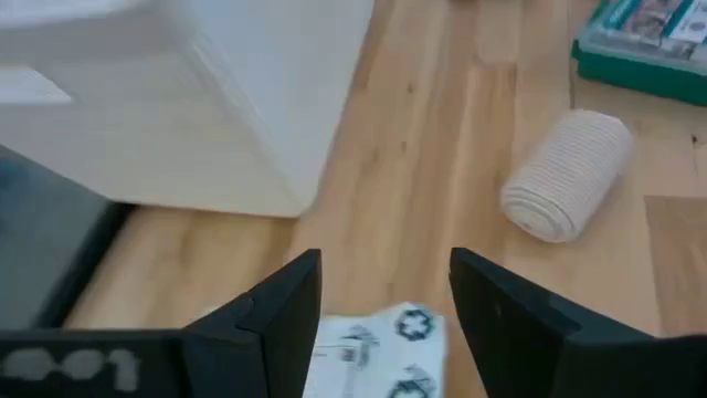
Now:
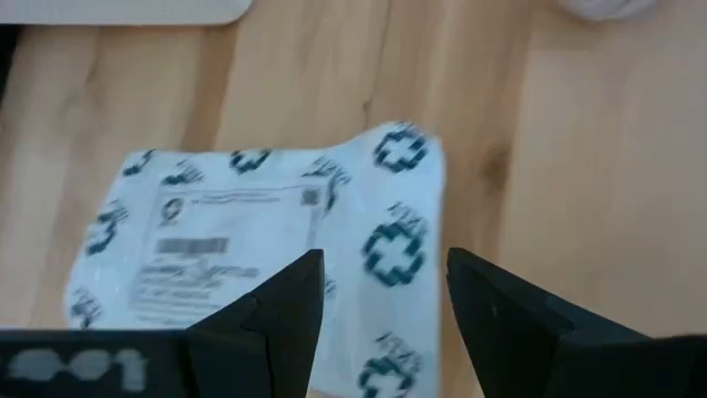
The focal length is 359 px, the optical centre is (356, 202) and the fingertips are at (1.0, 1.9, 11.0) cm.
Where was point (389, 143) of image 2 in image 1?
[407, 318]
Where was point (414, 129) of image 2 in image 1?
[425, 309]
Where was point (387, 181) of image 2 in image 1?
[405, 347]
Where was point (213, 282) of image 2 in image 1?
out of view
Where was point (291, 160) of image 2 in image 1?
[334, 325]
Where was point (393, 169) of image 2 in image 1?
[410, 338]
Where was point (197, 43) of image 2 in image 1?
[267, 229]
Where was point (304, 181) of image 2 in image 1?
[343, 342]
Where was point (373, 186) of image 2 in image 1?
[395, 349]
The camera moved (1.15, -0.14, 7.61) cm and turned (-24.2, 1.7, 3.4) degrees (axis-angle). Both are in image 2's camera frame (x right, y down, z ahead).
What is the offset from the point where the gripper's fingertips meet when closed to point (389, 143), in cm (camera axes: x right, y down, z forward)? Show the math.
Same point in image 1: (407, 318)
Lens distortion: small
Corrected for the turn = (407, 318) rotated by (24.2, -1.7, -3.4) degrees = (396, 160)
Parallax in y = 160 − 143 = 17 px
Pixels from centre = 160 − 202 = -42 px
Depth = (focal length × move down − pixels from centre × move ahead) / parallax = (359 × (-0.14) − (-42) × 7.61) / 17 = (-50.26 − (-319.62)) / 17 = 269.36 / 17 = 15.8 cm
Right of the camera = (x − centre x) × depth / focal length = (389 − 356) × 15.8 / 359 = 1.5 cm
Down from the camera = (y − centre y) × depth / focal length = (143 − 202) × 15.8 / 359 = -2.6 cm
Offset = (right, down, depth) − fingertips = (1.5, -2.6, 15.8) − (1.0, 1.9, 11.0) = (0.5, -4.5, 4.8) cm
Between the fingers? no
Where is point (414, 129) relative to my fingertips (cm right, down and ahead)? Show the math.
Same point in image 1: (425, 309)
Lens distortion: small
Corrected for the turn = (425, 309) rotated by (24.2, -1.7, -3.4) degrees = (413, 150)
Parallax in y = 150 − 129 = 21 px
Pixels from centre = 150 − 202 = -52 px
Depth = (focal length × move down − pixels from centre × move ahead) / parallax = (359 × (-0.14) − (-52) × 7.61) / 21 = (-50.26 − (-395.72)) / 21 = 345.46 / 21 = 16.5 cm
Right of the camera = (x − centre x) × depth / focal length = (414 − 356) × 16.5 / 359 = 2.7 cm
Down from the camera = (y − centre y) × depth / focal length = (129 − 202) × 16.5 / 359 = -3.4 cm
Offset = (right, down, depth) − fingertips = (2.7, -3.4, 16.5) − (1.0, 1.9, 11.0) = (1.7, -5.3, 5.5) cm
Between the fingers? no
